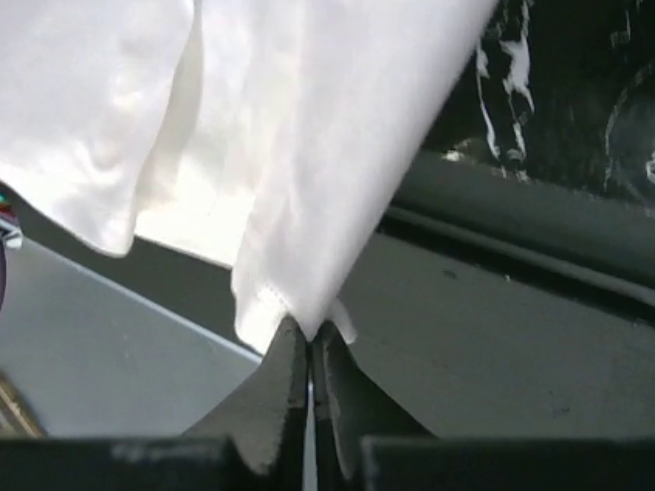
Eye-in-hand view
Prompt: depth of pixel x=569, y=130
Write numbers in words.
Response: eight inches

Prompt: From where the camera stands, is pixel x=143, y=222 or pixel x=457, y=431 closer?
Response: pixel x=143, y=222

Prompt: Depth of pixel x=480, y=234 from the viewer? Write numbers in words.
Response: ten inches

Prompt: Say the depth of pixel x=502, y=326. Write numbers in words.
Response: ten inches

Prompt: Where along the depth axis is pixel x=96, y=10, counting from the camera? Write numbers in words.
Response: nine inches

Prompt: please estimate depth for pixel x=418, y=253
Write numbers in words.
Response: ten inches

Prompt: Please estimate how far pixel x=502, y=326 lies from pixel x=457, y=431. Write numbers in words.
Response: three inches

